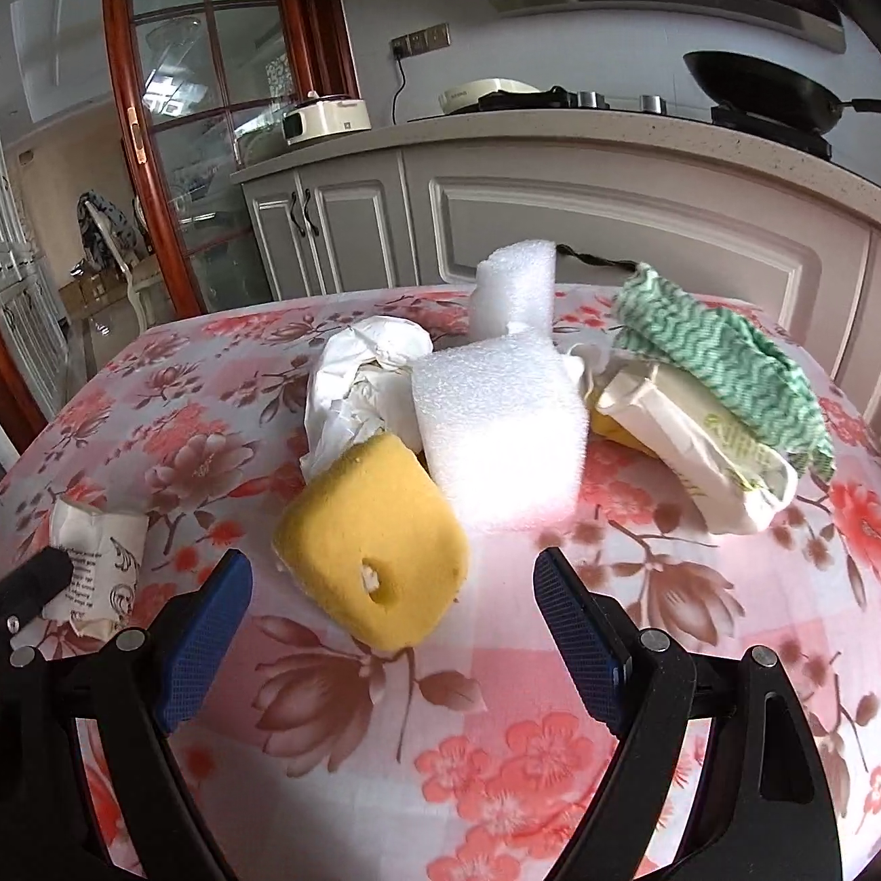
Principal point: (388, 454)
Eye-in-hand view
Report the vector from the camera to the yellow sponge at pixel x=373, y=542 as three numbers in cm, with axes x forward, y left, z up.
[12.2, 0.6, -2.8]
